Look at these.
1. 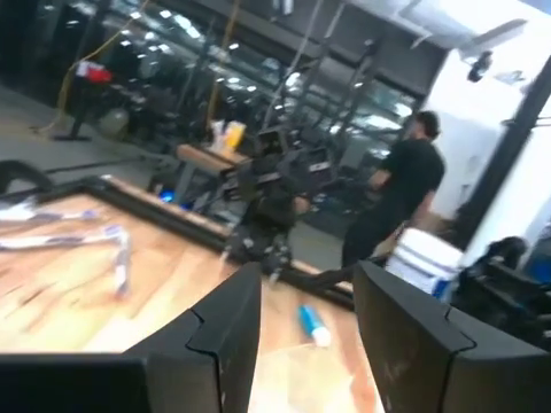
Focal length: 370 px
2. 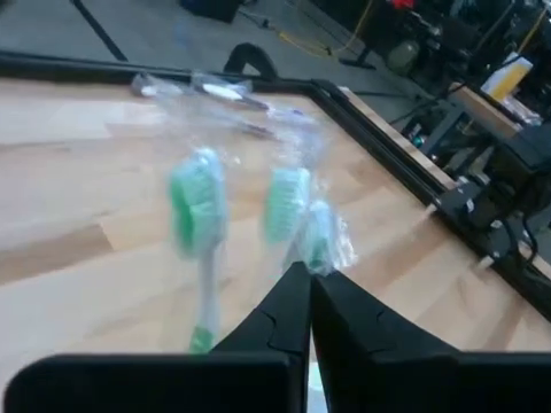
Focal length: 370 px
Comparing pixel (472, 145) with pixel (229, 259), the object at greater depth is pixel (472, 145).
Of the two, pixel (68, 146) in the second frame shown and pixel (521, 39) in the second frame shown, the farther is pixel (521, 39) in the second frame shown.
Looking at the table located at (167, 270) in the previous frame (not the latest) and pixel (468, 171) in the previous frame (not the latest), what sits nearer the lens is the table located at (167, 270) in the previous frame (not the latest).
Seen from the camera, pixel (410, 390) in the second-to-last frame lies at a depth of 7.2 centimeters.
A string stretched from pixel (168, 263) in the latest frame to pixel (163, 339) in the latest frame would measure 6.3 centimeters.
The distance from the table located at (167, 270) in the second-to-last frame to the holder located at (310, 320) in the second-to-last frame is 24.3 centimeters.
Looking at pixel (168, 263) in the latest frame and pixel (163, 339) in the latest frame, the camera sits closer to pixel (163, 339) in the latest frame.
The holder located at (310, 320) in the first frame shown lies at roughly 60.0 centimeters from the camera.
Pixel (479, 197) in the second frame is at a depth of 54.3 centimeters.
